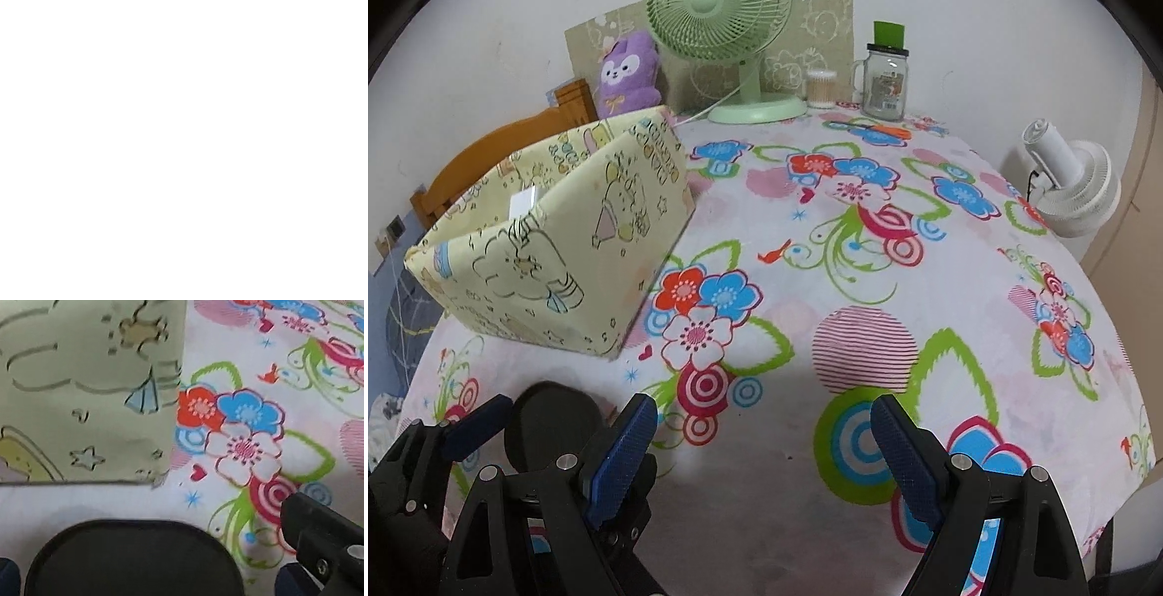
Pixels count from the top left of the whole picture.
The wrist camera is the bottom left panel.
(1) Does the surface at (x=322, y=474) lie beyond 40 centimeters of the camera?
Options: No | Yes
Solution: No
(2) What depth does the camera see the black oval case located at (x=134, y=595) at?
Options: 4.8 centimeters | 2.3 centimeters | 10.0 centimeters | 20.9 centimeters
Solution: 10.0 centimeters
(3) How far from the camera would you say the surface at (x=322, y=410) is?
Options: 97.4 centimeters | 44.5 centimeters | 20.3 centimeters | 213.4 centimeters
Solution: 20.3 centimeters
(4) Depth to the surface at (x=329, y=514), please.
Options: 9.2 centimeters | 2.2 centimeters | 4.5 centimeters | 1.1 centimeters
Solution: 9.2 centimeters
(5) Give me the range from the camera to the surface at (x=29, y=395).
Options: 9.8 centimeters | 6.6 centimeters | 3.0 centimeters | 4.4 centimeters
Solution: 9.8 centimeters
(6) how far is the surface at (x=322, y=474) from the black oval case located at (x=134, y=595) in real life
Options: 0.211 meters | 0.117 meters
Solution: 0.117 meters
